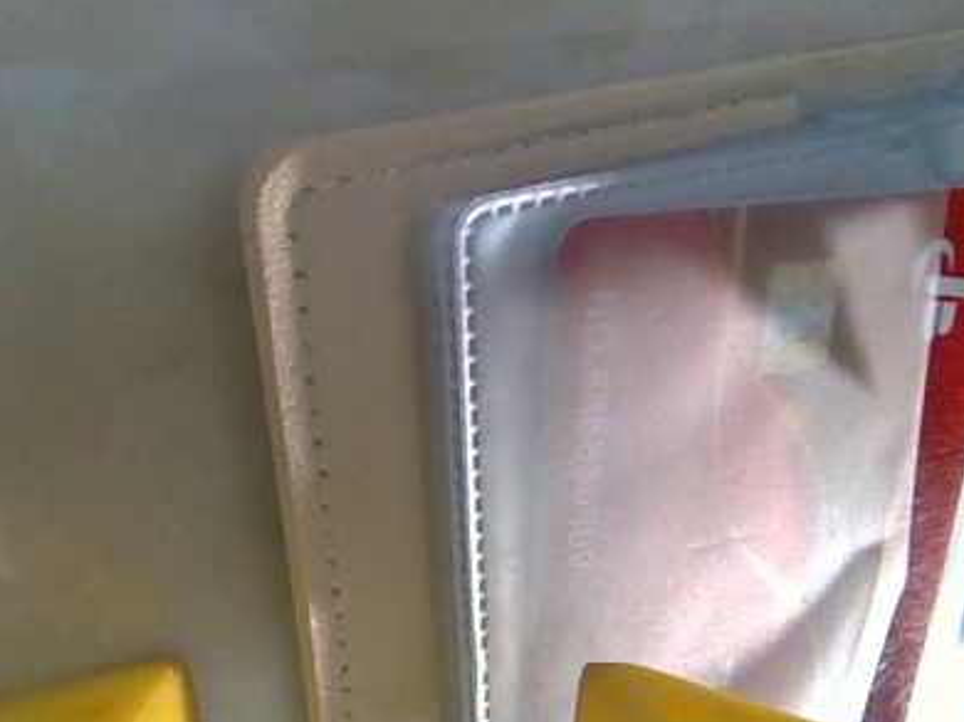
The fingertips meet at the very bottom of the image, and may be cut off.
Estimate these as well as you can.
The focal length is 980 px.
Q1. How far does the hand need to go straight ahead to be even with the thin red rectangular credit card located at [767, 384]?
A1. 0.7 in

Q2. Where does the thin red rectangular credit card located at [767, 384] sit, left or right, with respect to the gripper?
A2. right

